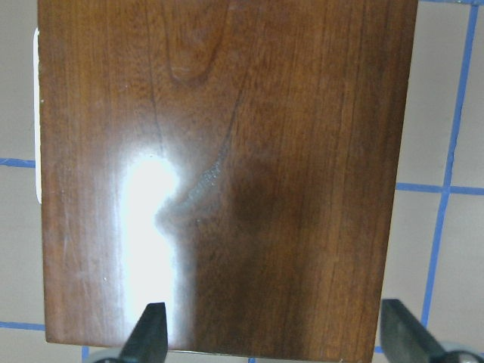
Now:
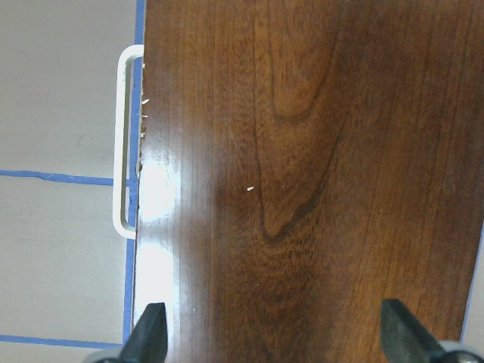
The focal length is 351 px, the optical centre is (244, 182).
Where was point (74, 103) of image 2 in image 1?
[25, 88]
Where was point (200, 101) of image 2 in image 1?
[95, 67]
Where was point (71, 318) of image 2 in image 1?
[31, 302]
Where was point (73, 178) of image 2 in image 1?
[27, 162]
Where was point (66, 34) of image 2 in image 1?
[15, 20]
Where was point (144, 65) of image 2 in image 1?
[38, 32]
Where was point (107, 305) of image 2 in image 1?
hidden
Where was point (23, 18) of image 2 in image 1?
out of view
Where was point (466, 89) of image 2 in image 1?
[368, 47]
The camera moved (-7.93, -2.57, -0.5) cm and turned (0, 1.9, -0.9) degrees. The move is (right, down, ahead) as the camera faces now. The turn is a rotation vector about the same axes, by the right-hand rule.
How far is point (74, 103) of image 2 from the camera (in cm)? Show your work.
Match in image 1: (25, 88)
Lens distortion: small
Corrected for the turn = (25, 88) rotated by (0, -1.9, 0.9) degrees = (10, 82)
Shift in x = 10 - 74 = -64 px
Pixels from centre = 10 - 244 = -234 px
Depth = (focal length * move right - pixels from centre * move ahead) / shift = (351 * (-7.93) - (-234) * (-0.5)) / (-64) = (-2783.43 - 117) / (-64) = -2900.43 / (-64) = 45.3 cm
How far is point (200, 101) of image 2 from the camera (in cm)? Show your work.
Match in image 1: (95, 67)
Lens distortion: small
Corrected for the turn = (95, 67) rotated by (0, -1.9, 0.9) degrees = (83, 63)
Shift in x = 83 - 200 = -117 px
Pixels from centre = 83 - 244 = -161 px
Depth = (focal length * move right - pixels from centre * move ahead) / shift = (351 * (-7.93) - (-161) * (-0.5)) / (-117) = (-2783.43 - 80.5) / (-117) = -2863.93 / (-117) = 24.5 cm
